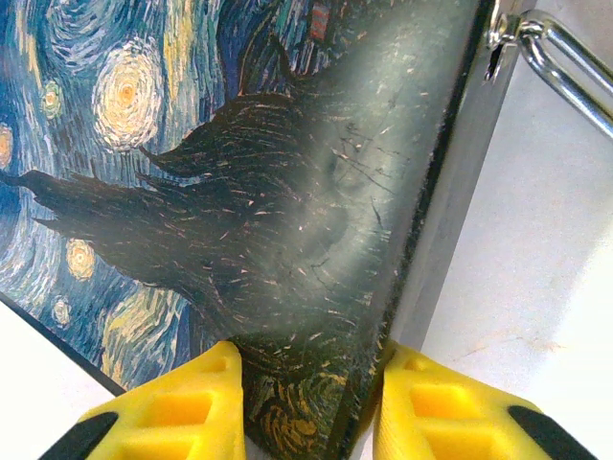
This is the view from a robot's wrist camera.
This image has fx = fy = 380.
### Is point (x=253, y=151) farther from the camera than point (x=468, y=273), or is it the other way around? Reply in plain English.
That's point (x=468, y=273).

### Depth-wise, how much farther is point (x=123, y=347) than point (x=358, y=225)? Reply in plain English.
The gap is 3.8 centimeters.

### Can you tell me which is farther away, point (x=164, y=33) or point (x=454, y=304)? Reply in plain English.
Probably point (x=454, y=304).

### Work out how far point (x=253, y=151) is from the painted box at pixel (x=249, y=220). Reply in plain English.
I get 1.6 centimeters.

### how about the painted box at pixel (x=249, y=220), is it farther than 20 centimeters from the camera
No.

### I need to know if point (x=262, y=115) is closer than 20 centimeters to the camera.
Yes.

